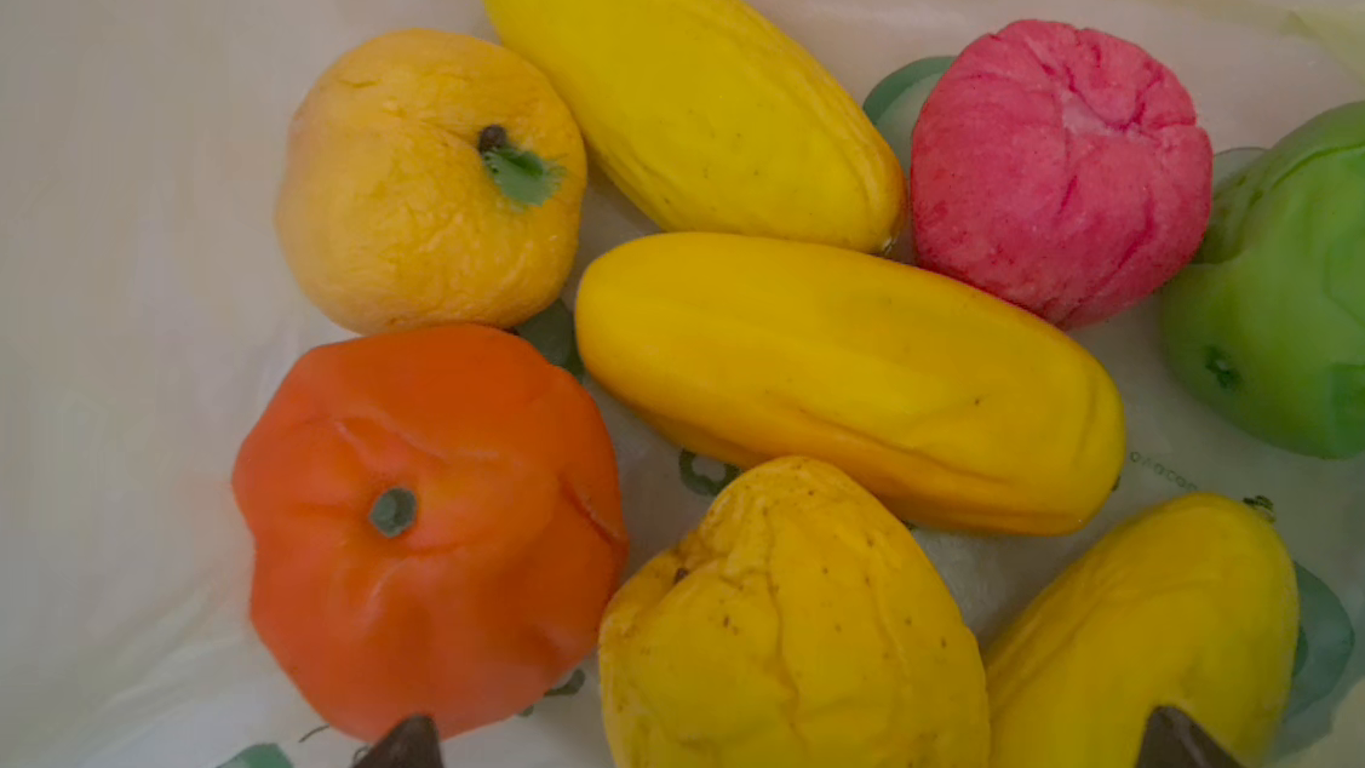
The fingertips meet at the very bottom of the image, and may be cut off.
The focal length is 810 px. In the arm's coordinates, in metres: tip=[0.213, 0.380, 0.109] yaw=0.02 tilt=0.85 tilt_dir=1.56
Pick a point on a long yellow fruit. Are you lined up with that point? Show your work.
Long yellow fruit: pixel (779, 348)
Where the gripper would land if lowered vertically: (773, 728)
Offset right in the image: about 0.001 m
Offset up in the image: about 0.064 m
Image right, in the arm's axes = (cos(yaw), sin(yaw)) = (cos(0.02), sin(0.02)) = (1.000, 0.020)
Image up, in the arm's axes = (-sin(yaw), cos(yaw)) = (-0.020, 1.000)
Move = offset right * image right + offset up * image up = 0.001 * (1.000, 0.020) + 0.064 * (-0.020, 1.000) = (0.000, 0.064) m
Goal = tip + move = (0.213, 0.380) + (0.000, 0.064) = (0.213, 0.444) m
Length of the move = sqrt(0.000^2 + 0.064^2) = 0.064 m
Lined up (within 0.02 m)? 0.064 >= 0.02, so no
